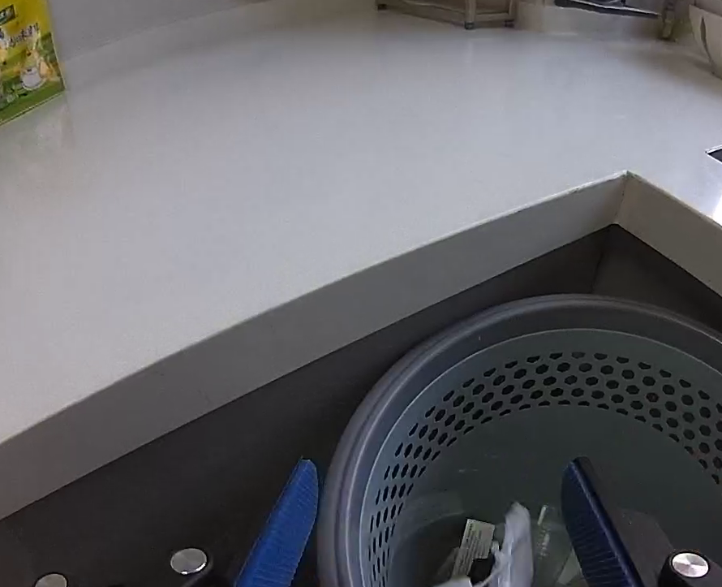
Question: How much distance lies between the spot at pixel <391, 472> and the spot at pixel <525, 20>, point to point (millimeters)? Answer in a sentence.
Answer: The spot at pixel <525, 20> lies at a distance from the spot at pixel <391, 472> of about 594 millimeters.

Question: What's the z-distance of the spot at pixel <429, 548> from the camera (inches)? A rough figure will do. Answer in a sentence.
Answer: In this image, the depth of the spot at pixel <429, 548> is roughly 13 inches.

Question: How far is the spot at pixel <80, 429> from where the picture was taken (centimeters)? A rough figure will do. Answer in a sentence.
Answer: Along the camera's viewing axis, the spot at pixel <80, 429> is 16 centimeters out.

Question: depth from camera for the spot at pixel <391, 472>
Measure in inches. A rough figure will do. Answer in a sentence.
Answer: The camera sees the spot at pixel <391, 472> at a depth of 10 inches.

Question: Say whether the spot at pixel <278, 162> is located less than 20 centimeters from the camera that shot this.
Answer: No

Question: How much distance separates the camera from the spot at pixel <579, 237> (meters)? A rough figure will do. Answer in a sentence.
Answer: Along the camera's viewing axis, the spot at pixel <579, 237> is 0.26 meters out.

